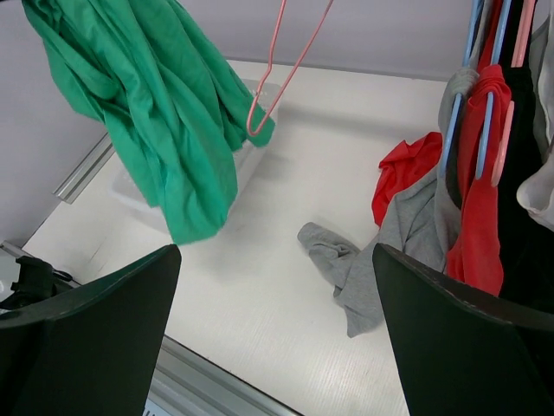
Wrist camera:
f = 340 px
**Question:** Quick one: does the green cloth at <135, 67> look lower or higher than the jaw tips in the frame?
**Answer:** Higher

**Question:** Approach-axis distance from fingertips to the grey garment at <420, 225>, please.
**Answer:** About 0.230 metres

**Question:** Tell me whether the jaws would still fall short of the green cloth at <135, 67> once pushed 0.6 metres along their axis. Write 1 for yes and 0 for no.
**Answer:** 0

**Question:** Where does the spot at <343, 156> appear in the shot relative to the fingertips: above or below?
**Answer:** Above

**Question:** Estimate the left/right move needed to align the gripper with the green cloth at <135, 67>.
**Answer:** Left 0.156 metres

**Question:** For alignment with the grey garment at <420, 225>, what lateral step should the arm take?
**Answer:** Right 0.219 metres

